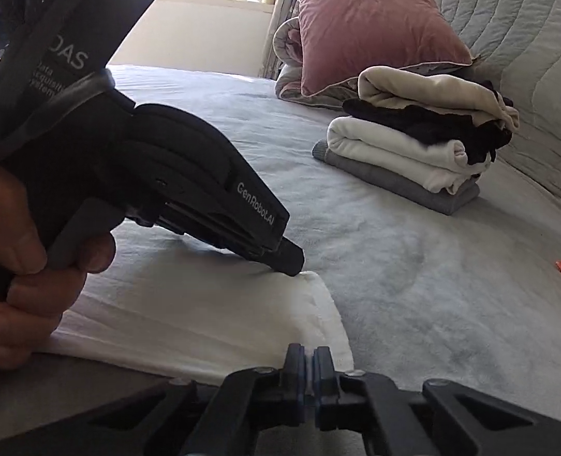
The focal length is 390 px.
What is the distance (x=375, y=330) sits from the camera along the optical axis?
0.638 ft

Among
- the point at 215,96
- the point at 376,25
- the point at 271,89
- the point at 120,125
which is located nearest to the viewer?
the point at 120,125

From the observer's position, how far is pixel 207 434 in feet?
0.207

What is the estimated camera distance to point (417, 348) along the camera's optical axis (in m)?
0.185

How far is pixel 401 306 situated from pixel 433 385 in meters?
0.143

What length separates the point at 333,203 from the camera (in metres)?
0.367

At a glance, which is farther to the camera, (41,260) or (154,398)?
(41,260)

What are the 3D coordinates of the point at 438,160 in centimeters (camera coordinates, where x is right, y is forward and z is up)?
(17.2, 39.6, 7.7)

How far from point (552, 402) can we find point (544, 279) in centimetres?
17.8

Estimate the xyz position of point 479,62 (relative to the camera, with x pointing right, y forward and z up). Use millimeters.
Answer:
(541, 903, 476)

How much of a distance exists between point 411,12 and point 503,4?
433 millimetres

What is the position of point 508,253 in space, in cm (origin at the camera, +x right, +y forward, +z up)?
(22.1, 32.8, -2.2)

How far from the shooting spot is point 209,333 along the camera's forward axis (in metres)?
0.169

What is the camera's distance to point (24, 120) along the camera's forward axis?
0.100 metres

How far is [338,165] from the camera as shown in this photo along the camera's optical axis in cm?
50.0

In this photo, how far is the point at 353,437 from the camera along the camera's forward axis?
126 millimetres

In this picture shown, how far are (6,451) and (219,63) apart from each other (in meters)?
2.749

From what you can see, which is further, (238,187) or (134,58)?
(134,58)

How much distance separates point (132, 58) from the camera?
95.23 inches

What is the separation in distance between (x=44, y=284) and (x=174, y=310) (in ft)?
0.223

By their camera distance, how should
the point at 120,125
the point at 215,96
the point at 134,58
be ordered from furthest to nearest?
the point at 134,58
the point at 215,96
the point at 120,125

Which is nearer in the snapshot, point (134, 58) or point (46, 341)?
point (46, 341)

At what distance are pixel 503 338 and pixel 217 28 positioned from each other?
271.3 centimetres
